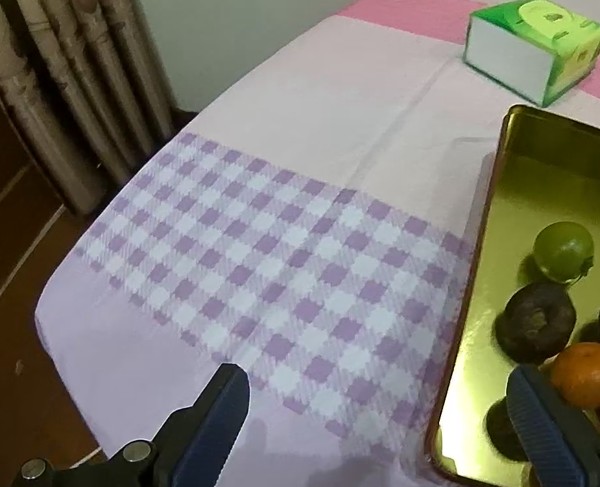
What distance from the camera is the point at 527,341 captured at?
17.1 centimetres

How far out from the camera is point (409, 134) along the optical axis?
11.35 inches

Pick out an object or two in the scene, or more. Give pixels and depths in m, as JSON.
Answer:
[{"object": "table", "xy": [277, 263], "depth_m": 0.240}]

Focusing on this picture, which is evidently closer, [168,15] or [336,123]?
[336,123]

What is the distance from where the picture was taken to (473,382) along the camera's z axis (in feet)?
0.591

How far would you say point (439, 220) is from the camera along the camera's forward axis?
23.9cm

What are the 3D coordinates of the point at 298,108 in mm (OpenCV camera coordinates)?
(-5, -113, 325)

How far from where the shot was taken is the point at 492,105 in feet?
0.988

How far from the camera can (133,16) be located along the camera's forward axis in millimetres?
828

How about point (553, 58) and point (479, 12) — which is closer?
point (553, 58)

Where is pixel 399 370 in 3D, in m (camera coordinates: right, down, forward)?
(0.049, 0.065, 0.191)

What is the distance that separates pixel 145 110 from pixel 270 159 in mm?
903

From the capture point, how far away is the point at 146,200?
292mm

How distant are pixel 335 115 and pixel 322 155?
50 millimetres

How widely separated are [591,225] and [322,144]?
203 millimetres

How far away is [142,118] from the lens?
1.020 metres

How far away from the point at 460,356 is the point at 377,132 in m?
0.180

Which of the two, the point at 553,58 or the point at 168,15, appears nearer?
the point at 553,58
